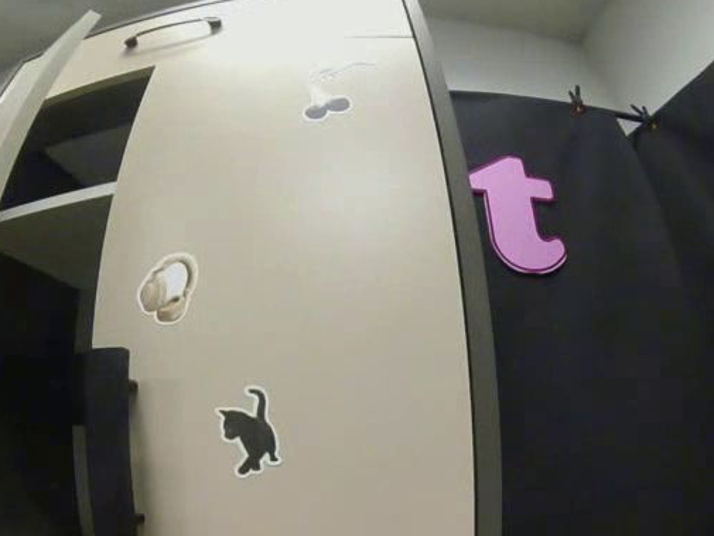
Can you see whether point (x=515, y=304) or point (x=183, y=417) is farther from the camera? point (x=515, y=304)
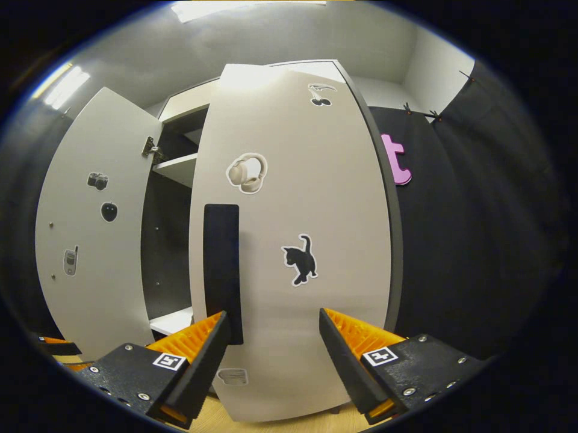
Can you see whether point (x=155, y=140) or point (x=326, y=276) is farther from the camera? point (x=155, y=140)
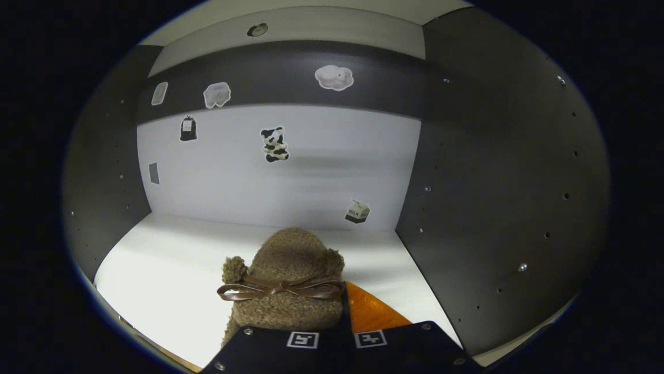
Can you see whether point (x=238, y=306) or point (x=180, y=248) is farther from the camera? point (x=180, y=248)
